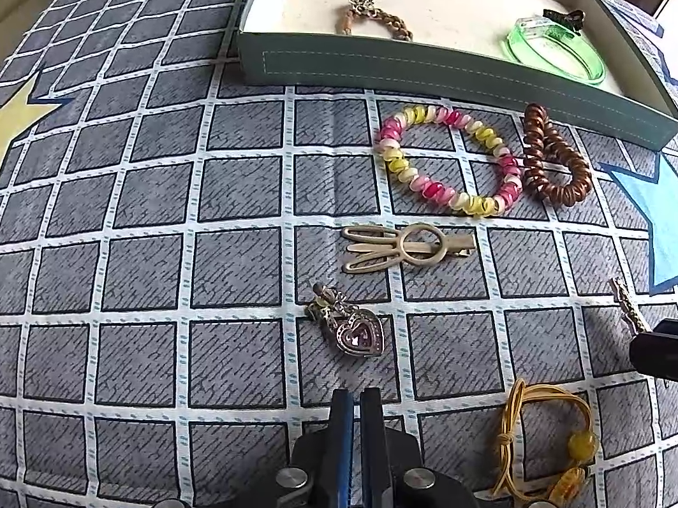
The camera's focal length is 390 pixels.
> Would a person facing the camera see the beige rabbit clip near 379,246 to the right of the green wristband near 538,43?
yes
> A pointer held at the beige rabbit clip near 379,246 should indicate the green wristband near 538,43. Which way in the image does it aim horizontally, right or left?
right
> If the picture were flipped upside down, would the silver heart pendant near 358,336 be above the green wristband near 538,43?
yes
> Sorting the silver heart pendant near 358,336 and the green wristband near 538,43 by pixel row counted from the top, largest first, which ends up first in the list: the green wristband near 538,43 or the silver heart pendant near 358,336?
the silver heart pendant
